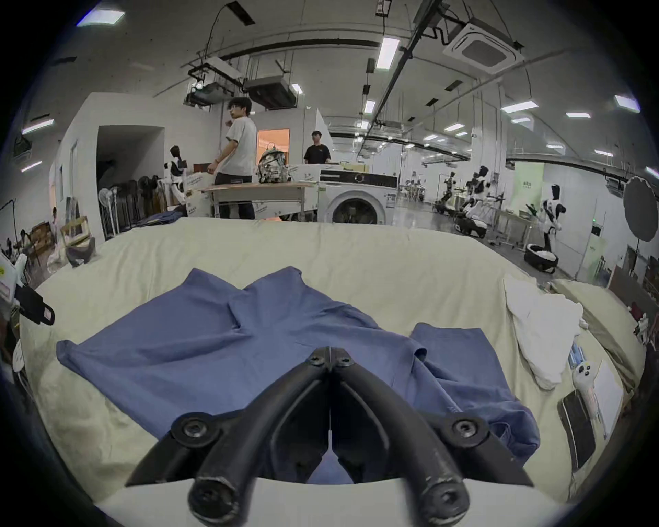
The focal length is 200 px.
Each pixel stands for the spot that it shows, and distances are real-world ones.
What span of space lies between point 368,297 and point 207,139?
21.773 ft

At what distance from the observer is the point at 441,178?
5.791 m

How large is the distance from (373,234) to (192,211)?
6.394ft

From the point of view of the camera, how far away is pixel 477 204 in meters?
3.209

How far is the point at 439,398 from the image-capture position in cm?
17.3

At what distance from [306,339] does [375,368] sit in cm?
11.0

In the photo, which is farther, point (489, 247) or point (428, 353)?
point (489, 247)

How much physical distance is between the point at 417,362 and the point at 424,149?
801.4 cm

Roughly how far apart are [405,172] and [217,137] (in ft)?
21.980

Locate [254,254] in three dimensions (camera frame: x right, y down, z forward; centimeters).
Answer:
(-21.6, -2.6, 53.4)

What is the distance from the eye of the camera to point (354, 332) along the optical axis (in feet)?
0.925

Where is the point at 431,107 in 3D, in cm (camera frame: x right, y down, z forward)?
(400.6, -614.0, 531.7)

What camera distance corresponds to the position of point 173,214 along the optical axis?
0.896m

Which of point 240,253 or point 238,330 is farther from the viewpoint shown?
point 240,253

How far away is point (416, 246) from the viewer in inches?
26.35

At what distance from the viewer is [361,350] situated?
25.9 centimetres

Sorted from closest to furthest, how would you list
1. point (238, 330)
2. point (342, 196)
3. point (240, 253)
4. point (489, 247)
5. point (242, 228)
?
1. point (238, 330)
2. point (240, 253)
3. point (242, 228)
4. point (342, 196)
5. point (489, 247)

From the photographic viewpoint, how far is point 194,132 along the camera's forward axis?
12.483 feet

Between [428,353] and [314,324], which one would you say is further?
[314,324]

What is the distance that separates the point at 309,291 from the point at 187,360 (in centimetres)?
24.6

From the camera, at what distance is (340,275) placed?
1.485 ft

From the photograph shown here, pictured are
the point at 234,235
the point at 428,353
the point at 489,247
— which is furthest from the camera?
the point at 489,247

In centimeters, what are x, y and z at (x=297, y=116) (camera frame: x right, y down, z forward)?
(-101.0, -464.5, 497.2)
